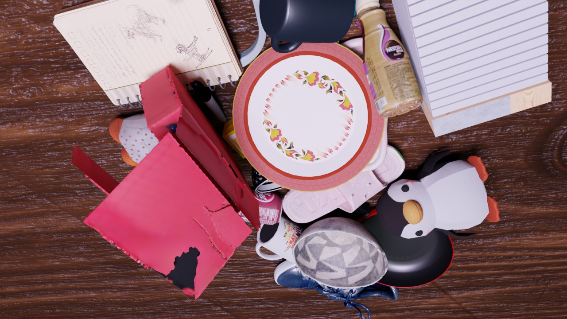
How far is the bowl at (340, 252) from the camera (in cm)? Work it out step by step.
Opposite edges: (293, 254), (385, 254)
Real size across the view ≈ 18.1 cm
Size in pixels = 385 − 293 = 92 px
Focal length ≈ 410 px
Depth = focal length × real size ÷ size in pixels = 410 × 18.1 ÷ 92 = 80.7 cm
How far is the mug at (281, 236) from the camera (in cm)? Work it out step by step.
Opposite edges: (281, 216), (281, 258)
Real size across the view ≈ 9.0 cm
Size in pixels = 258 − 216 = 42 px
Depth = focal length × real size ÷ size in pixels = 410 × 9.0 ÷ 42 = 87.9 cm
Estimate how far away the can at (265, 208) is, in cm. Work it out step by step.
Opposite edges: (238, 212), (281, 212)
Real size across the view ≈ 8.5 cm
Size in pixels = 281 − 238 = 43 px
Depth = focal length × real size ÷ size in pixels = 410 × 8.5 ÷ 43 = 81.0 cm
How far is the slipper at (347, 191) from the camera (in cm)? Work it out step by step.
Opposite edges: (287, 216), (404, 163)
Real size across the view ≈ 23.1 cm
Size in pixels = √((404 − 287)² + (216 − 163)²) = 128 px
Depth = focal length × real size ÷ size in pixels = 410 × 23.1 ÷ 128 = 74.0 cm
